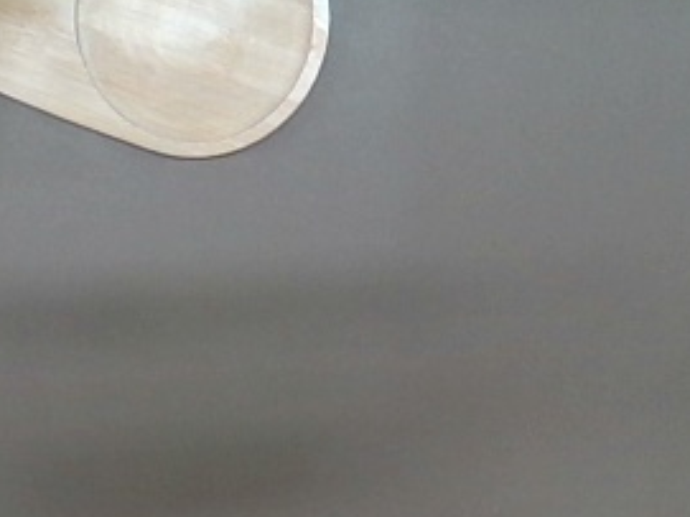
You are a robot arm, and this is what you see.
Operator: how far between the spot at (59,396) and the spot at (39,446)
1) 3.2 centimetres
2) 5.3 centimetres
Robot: 1) 3.2 centimetres
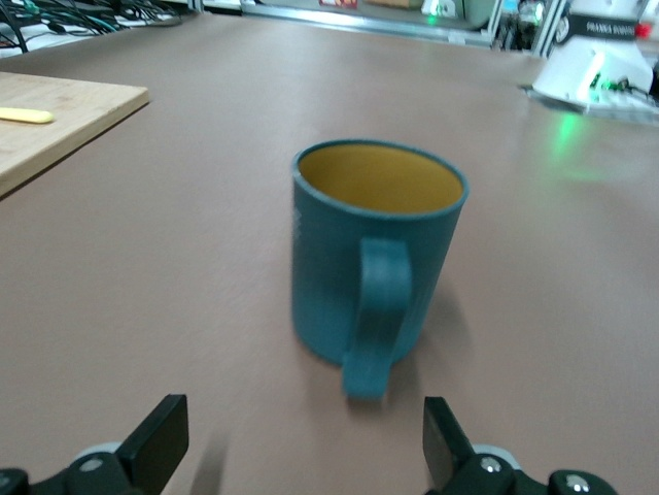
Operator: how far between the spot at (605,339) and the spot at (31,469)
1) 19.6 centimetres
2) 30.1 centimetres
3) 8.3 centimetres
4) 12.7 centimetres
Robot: 2) 30.1 centimetres
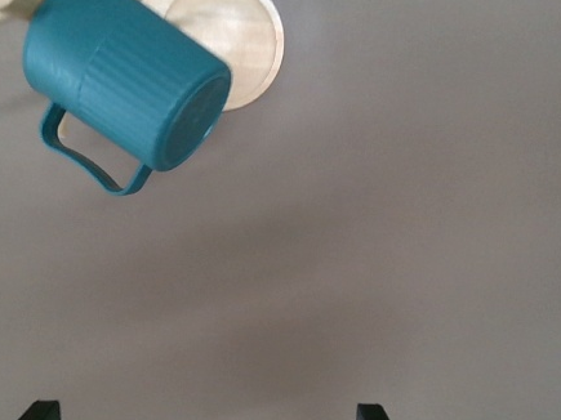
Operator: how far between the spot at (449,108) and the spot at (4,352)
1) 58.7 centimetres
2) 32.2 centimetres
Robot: 1) 58.7 centimetres
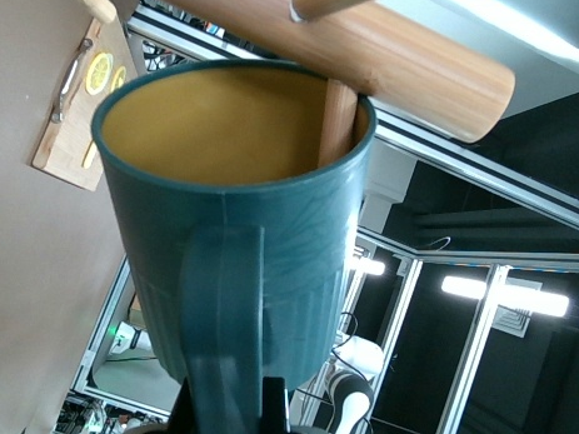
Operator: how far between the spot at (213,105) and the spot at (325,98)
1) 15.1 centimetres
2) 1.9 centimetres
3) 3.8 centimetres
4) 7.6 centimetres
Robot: 3) 3.8 centimetres
